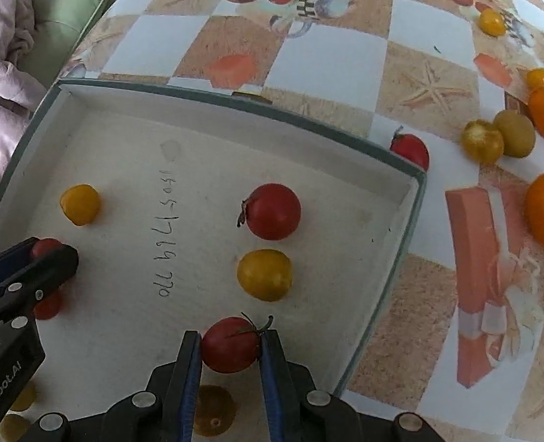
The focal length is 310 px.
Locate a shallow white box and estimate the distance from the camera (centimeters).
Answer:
[411,201], 10.4 centimeters

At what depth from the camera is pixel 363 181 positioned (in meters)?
0.130

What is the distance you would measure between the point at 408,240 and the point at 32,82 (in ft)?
1.814

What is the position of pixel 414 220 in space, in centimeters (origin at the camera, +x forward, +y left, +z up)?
(10.1, -5.0, 0.1)

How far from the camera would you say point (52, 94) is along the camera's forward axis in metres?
0.147

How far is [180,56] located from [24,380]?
0.200m

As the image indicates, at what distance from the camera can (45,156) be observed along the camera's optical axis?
15.8 cm

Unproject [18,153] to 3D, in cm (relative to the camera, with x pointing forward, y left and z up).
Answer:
(13.8, 15.0, 4.8)

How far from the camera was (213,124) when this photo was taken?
142 millimetres

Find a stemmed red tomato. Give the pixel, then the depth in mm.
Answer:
[229,345], 105 mm

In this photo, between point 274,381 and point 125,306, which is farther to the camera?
point 125,306

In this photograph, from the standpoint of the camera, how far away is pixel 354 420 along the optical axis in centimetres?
6.3

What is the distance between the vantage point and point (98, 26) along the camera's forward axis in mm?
203

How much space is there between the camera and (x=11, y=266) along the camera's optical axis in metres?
0.119

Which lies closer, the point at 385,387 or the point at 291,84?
the point at 385,387

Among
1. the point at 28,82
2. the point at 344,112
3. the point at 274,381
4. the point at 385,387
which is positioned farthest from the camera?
the point at 28,82

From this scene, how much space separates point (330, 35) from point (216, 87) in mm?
81

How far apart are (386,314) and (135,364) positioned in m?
0.119

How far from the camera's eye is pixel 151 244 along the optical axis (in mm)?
141
